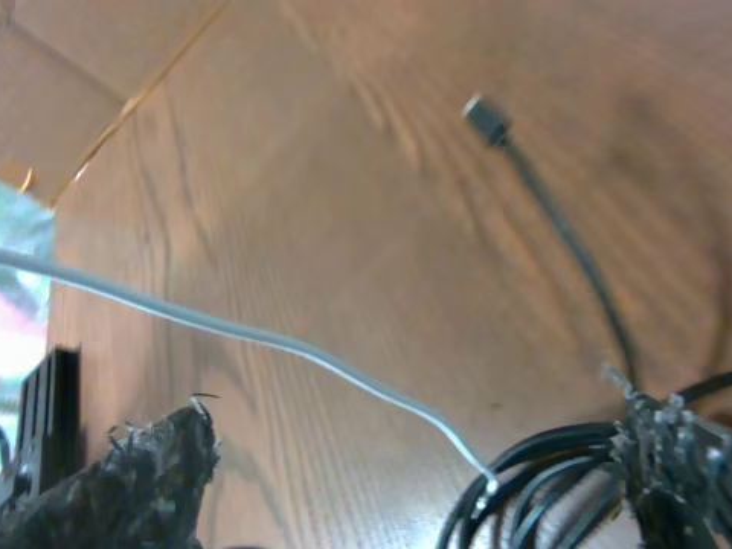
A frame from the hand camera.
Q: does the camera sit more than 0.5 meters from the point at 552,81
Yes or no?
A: no
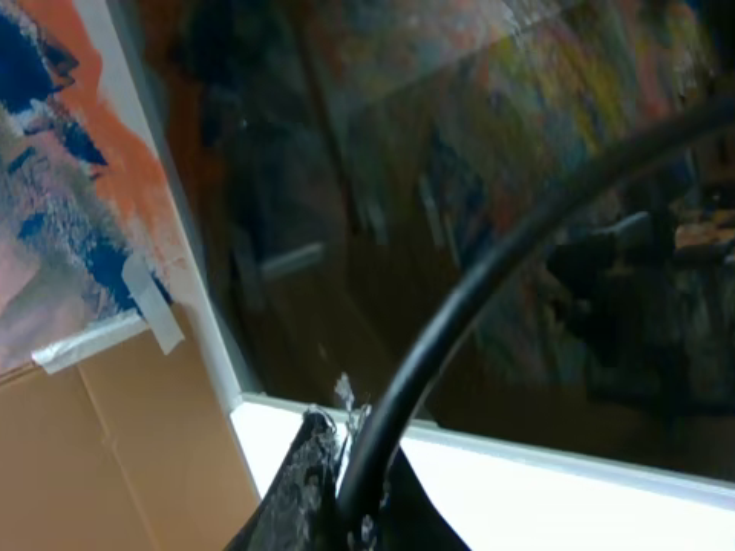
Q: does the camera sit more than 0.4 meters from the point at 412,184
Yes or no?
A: yes
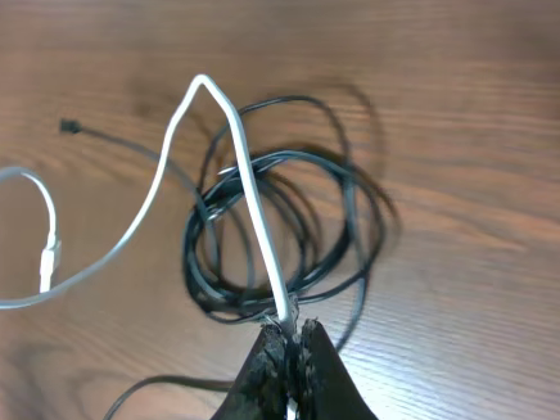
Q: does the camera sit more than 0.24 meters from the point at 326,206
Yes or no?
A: yes
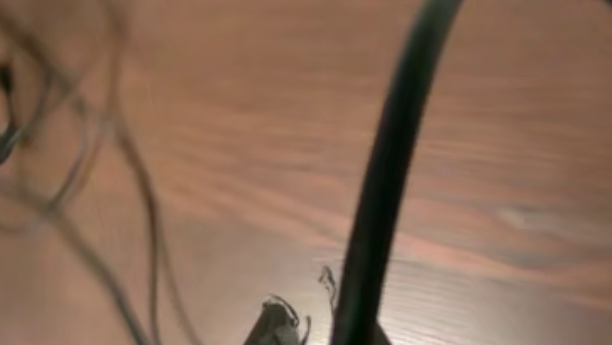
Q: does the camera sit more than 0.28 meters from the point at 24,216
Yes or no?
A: yes
